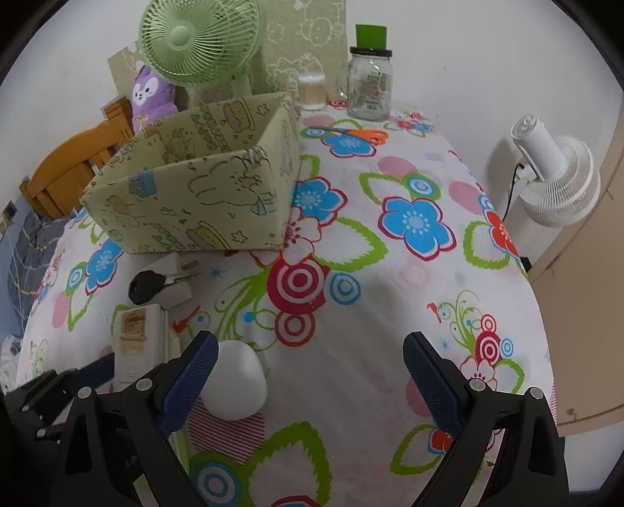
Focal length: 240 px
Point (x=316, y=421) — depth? About 0.131 m.
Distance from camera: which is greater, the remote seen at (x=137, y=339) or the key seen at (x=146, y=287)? The key.
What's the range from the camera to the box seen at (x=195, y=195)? About 0.150 m.
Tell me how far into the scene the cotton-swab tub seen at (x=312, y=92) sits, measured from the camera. About 0.375 m.
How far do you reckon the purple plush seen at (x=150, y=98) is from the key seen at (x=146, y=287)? About 0.466 m.
